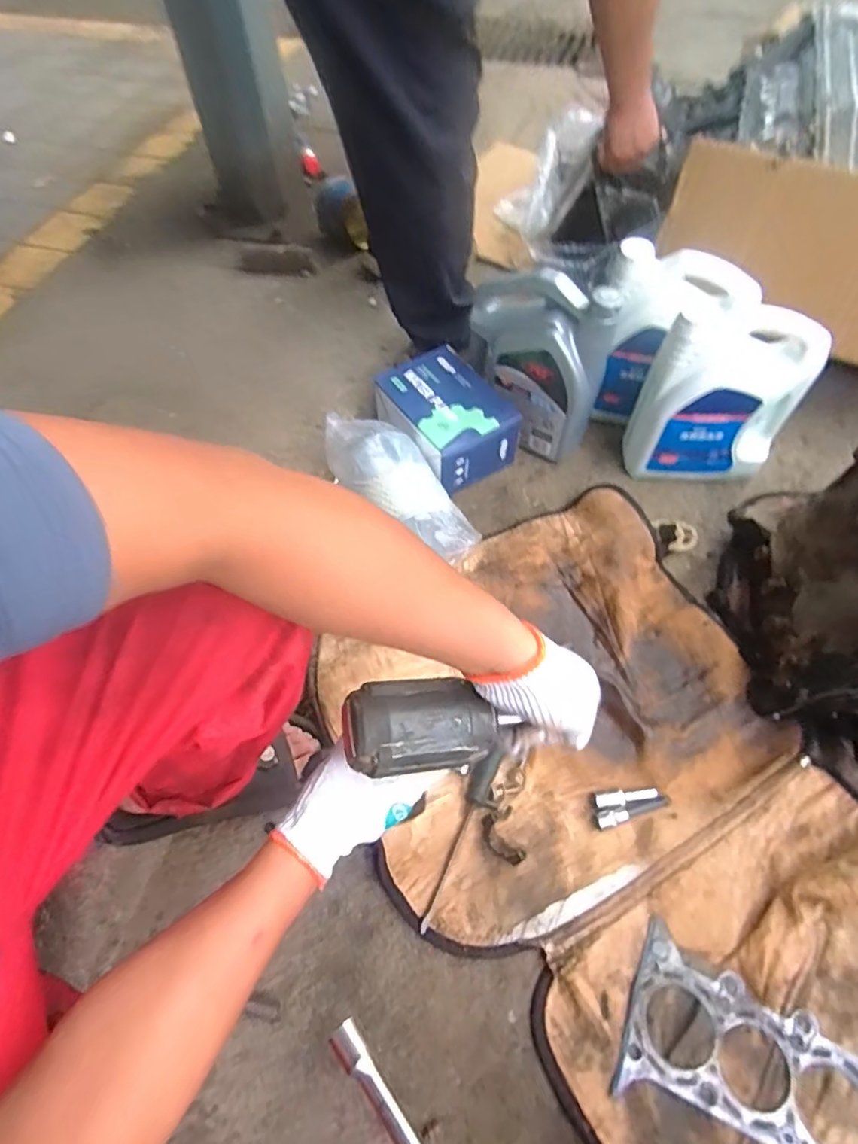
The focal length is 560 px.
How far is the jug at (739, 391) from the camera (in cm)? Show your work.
Edge pixels: (627, 472), (830, 334)
Actual size ≈ 38.0 cm
Size in the image = √((830 − 627)² + (472 − 334)²) = 245 px
Depth = focal length × actual size / size in the image = 560 × 38.0 / 245 = 86.9 cm
